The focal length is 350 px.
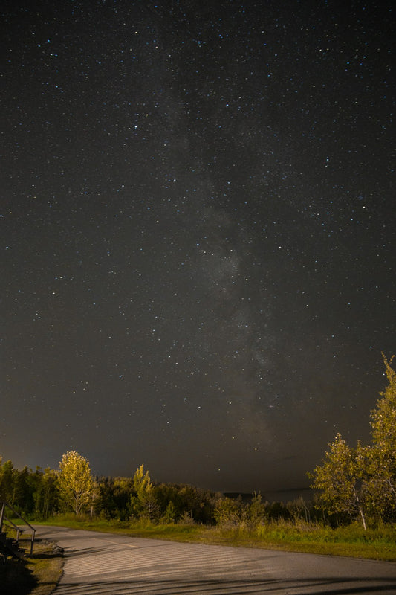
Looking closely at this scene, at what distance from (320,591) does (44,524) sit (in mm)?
38263

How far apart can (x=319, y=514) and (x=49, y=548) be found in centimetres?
7436

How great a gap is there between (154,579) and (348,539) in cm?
872

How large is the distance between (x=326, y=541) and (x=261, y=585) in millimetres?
8415

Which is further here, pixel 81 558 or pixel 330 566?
pixel 81 558

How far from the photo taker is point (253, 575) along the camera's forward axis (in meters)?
7.29

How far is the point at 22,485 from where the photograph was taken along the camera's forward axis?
64.6 m

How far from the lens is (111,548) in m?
14.4

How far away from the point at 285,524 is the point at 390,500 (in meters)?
4.91

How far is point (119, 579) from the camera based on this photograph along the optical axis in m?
8.00

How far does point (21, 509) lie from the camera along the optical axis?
57.5m

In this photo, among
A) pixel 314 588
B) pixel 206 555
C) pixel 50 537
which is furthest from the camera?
pixel 50 537

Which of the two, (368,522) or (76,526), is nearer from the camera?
(368,522)

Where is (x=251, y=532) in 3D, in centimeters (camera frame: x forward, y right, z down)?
(1593, 243, 1066)

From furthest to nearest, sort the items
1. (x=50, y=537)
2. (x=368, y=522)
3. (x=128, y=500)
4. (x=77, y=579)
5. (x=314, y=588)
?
1. (x=128, y=500)
2. (x=50, y=537)
3. (x=368, y=522)
4. (x=77, y=579)
5. (x=314, y=588)

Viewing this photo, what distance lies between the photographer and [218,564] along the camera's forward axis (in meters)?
8.96

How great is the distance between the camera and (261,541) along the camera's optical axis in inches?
536

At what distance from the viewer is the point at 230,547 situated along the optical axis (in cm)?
1233

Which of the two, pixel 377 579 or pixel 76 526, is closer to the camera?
pixel 377 579

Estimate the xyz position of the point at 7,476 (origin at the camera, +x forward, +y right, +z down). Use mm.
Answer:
(59656, -32295, 30339)

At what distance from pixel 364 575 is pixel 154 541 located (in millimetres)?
12005

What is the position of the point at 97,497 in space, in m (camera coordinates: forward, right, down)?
(40.34, -11.52, 22.99)

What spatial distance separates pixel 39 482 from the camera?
201ft
